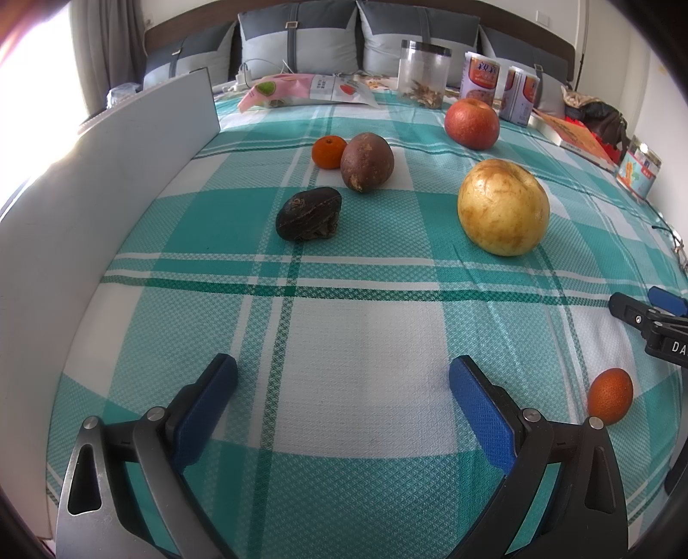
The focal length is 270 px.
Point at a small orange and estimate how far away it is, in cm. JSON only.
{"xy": [328, 150], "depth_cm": 19.8}
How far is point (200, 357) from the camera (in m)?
0.114
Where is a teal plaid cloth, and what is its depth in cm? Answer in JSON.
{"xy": [342, 447], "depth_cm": 9.1}
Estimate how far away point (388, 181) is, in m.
0.198
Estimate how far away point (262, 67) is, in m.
0.825
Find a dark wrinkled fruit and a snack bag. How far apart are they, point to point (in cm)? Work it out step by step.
Dark wrinkled fruit: pixel (309, 214), depth ≈ 14.0 cm
Snack bag: pixel (283, 90), depth ≈ 31.7 cm
Difference in the image plane ≈ 26.7 cm
Depth difference = 31.7 − 14.0 = 17.7 cm
Straight-line distance = √(difference in the image plane² + depth difference²) = √(26.7² + 17.7²) = 32.0 cm
